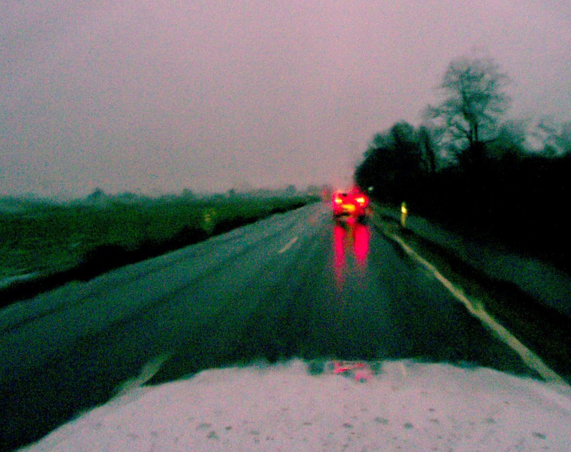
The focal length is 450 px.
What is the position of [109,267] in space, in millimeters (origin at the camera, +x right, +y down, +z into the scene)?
(-4219, 950, 11960)

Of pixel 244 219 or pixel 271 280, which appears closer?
pixel 271 280

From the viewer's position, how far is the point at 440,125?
37986 millimetres

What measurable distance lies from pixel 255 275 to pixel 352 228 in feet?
47.4

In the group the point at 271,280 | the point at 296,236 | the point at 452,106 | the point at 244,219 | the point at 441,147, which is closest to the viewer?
the point at 271,280

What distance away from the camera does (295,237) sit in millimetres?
15933

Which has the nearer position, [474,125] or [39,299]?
[39,299]

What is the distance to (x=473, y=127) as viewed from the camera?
37.0 m

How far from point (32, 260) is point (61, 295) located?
1417cm

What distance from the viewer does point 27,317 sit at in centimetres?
721

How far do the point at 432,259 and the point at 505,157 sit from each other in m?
26.4

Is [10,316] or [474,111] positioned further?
[474,111]

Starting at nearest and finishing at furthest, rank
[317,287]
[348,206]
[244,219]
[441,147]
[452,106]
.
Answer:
[317,287]
[348,206]
[244,219]
[452,106]
[441,147]

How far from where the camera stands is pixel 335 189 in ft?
73.8

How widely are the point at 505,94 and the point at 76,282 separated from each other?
3491cm

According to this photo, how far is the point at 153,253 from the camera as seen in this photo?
14479 mm

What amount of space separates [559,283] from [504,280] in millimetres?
1003

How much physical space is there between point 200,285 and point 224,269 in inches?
52.8

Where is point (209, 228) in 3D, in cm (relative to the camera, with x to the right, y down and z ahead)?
(-313, 7, 2047)

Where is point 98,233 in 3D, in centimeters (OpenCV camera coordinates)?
(-1376, 45, 3660)

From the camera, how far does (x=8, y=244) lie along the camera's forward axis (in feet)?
95.1

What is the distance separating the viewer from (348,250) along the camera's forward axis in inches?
887

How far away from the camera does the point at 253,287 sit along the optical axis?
750 cm
